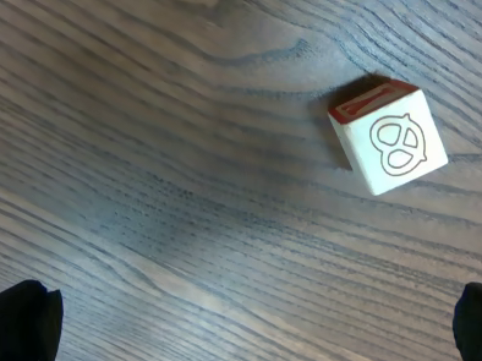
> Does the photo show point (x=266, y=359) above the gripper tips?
No.
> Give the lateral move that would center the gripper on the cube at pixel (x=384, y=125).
It's 5.0 cm right.
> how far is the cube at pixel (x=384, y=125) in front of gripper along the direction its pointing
6.0 cm forward.
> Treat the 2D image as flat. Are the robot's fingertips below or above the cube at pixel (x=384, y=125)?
In the 2D image, the robot's fingertips are below the cube at pixel (x=384, y=125).
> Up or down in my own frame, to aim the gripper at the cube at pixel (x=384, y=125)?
Shift up.
